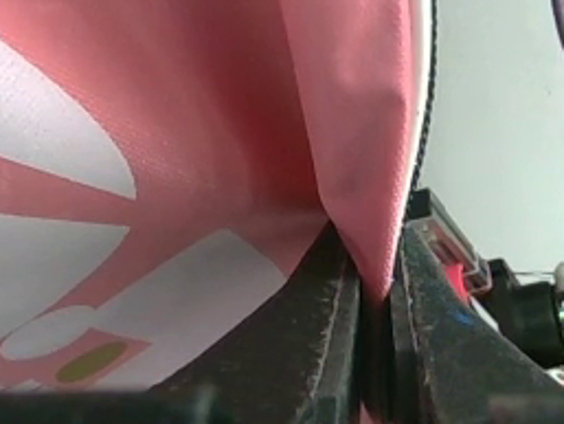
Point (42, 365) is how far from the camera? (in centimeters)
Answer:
19.3 cm
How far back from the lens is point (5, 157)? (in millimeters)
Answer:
159 mm
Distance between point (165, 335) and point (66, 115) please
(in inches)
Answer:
2.1 in
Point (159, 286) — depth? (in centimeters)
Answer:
18.4 cm
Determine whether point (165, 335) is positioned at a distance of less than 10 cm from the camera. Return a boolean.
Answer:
false
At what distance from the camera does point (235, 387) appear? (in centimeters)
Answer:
8.0 cm
